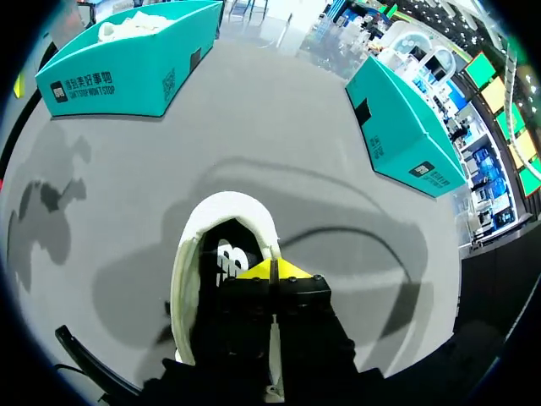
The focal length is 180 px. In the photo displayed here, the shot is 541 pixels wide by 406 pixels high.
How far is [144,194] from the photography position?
0.178 m

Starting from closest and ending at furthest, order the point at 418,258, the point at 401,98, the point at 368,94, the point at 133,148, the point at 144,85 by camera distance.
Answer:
the point at 144,85
the point at 133,148
the point at 401,98
the point at 418,258
the point at 368,94

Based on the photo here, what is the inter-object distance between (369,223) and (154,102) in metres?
0.391

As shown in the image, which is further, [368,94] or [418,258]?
[368,94]

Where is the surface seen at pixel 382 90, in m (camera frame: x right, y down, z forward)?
(0.243, -0.231, 0.291)

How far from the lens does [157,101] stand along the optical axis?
192 mm

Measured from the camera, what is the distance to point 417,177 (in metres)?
0.320

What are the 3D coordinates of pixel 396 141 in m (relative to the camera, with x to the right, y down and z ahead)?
(0.232, -0.101, 0.267)

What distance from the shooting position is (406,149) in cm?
24.8

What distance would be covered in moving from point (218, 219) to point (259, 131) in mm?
200

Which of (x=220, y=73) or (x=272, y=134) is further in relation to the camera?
(x=220, y=73)

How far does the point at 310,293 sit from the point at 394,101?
14.91 inches

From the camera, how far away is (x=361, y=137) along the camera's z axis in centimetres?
35.5

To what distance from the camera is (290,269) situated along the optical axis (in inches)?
3.68

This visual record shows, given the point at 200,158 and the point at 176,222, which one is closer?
the point at 176,222

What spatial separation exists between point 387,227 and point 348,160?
0.489 ft

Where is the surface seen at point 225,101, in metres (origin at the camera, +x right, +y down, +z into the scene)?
(-0.081, -0.161, 0.268)

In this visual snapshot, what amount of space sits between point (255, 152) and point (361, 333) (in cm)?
32.8

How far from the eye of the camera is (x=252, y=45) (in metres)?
0.388

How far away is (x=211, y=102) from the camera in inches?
10.18

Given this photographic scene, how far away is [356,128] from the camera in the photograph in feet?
1.187

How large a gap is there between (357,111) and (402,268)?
37.6cm

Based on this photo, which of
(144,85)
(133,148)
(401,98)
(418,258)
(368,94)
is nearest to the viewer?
(144,85)
